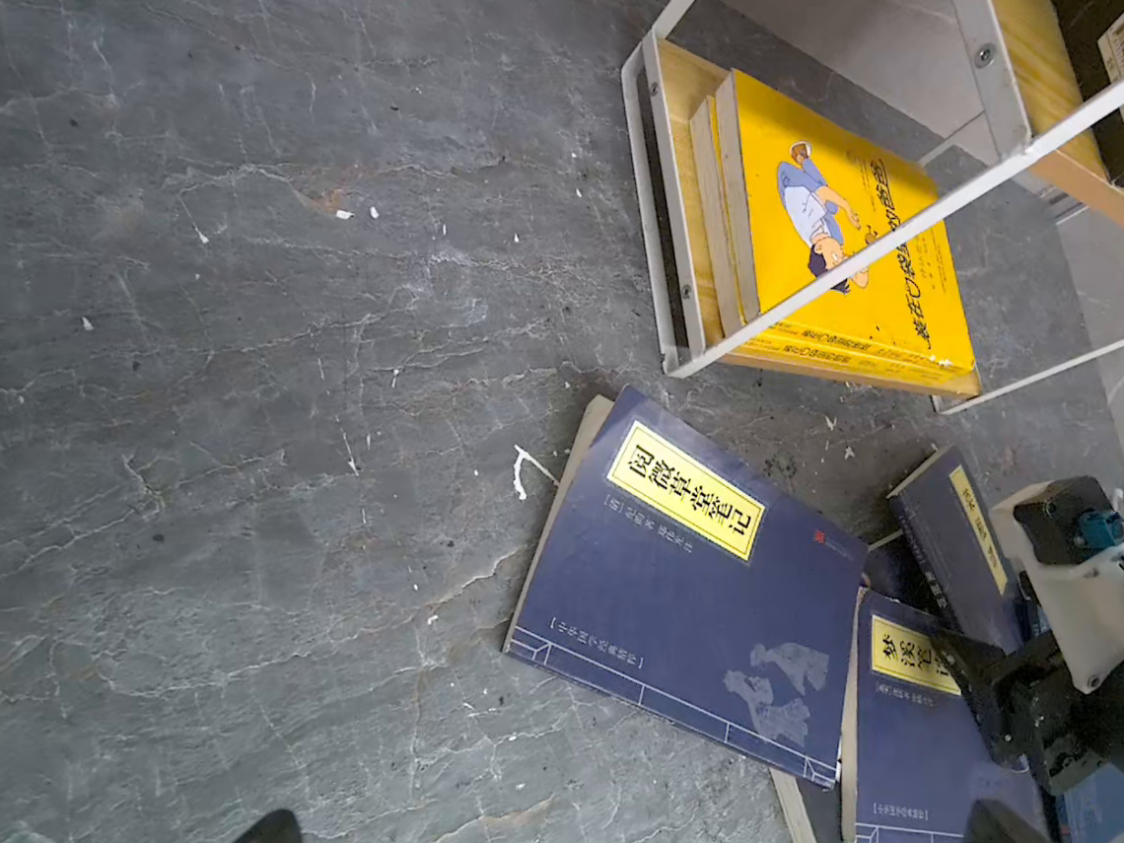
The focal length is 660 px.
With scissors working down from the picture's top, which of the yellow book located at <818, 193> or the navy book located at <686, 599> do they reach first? the yellow book
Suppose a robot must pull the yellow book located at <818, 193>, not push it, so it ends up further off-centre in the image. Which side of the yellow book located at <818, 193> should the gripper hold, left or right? right
